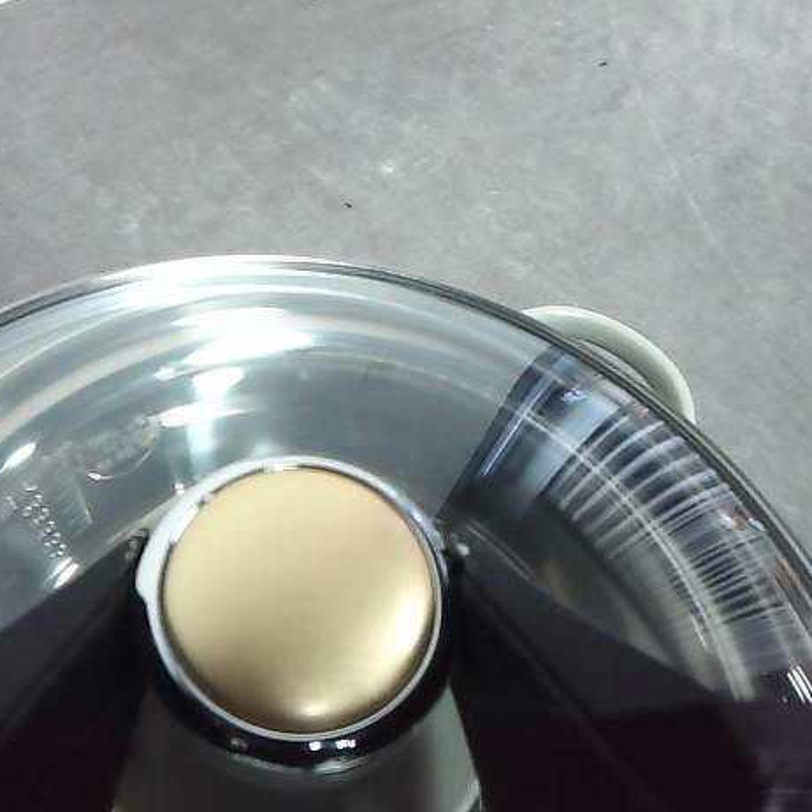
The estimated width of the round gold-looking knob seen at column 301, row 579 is 34mm.
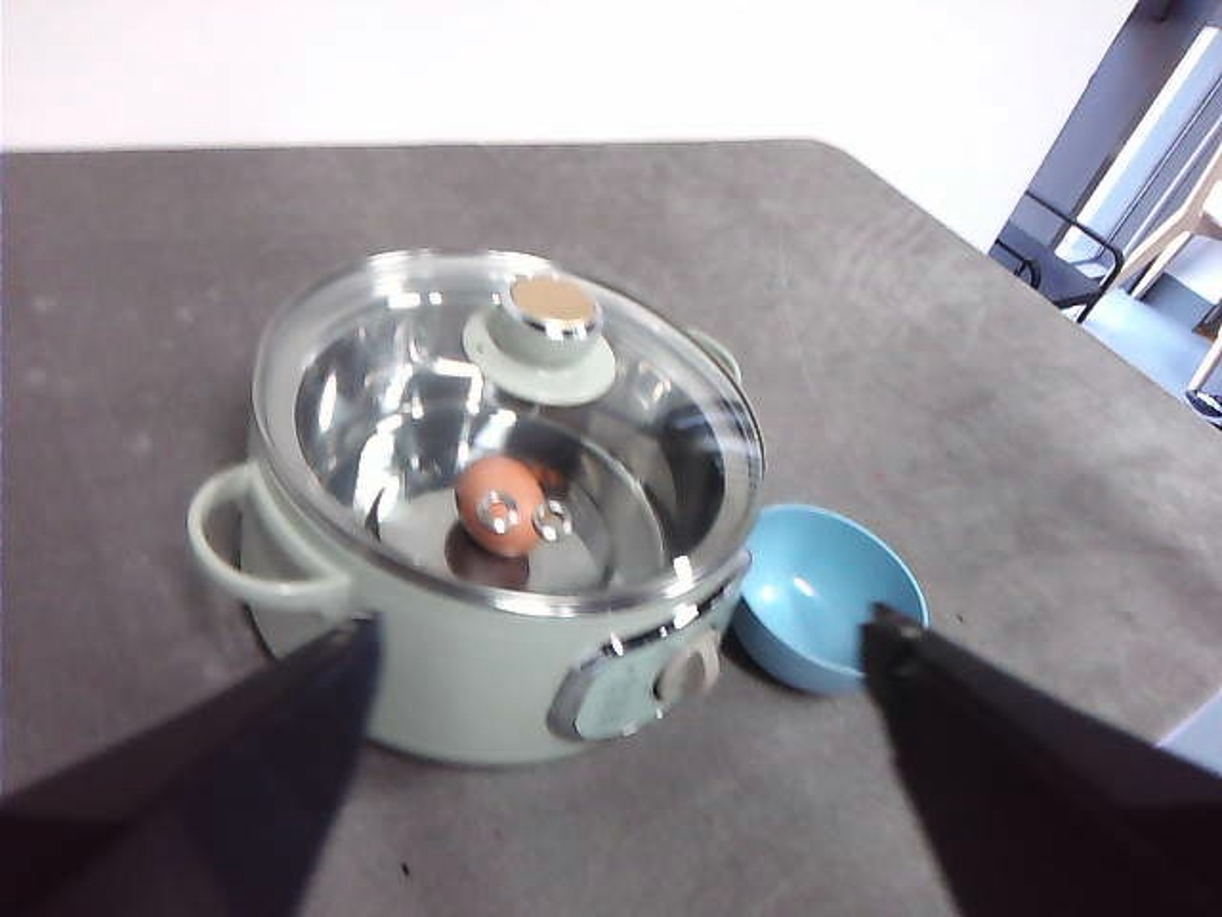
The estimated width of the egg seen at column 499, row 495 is 41mm.
